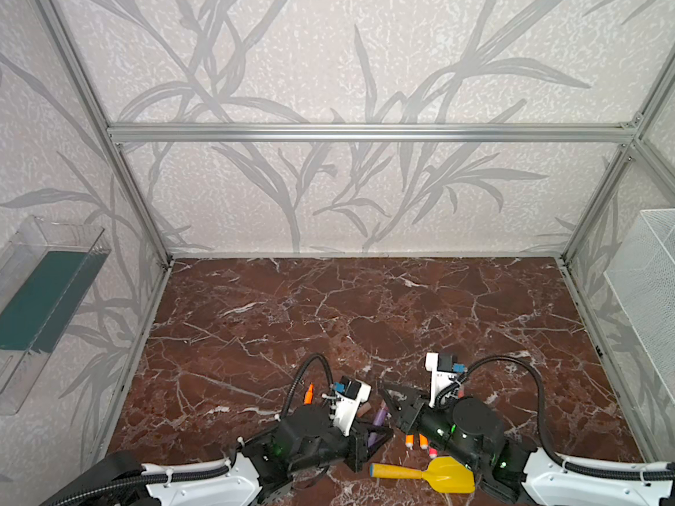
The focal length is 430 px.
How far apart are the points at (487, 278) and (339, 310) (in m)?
0.43
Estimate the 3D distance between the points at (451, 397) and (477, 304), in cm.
47.5
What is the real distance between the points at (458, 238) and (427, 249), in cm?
9.4
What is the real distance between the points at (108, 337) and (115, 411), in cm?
17.2
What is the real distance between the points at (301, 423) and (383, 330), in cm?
48.5
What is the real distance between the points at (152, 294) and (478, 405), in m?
0.97
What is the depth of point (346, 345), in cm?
104.7
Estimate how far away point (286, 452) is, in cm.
62.6
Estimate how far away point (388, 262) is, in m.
1.23
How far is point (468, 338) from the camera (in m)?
1.06
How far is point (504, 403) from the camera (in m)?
0.95
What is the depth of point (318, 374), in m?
1.00
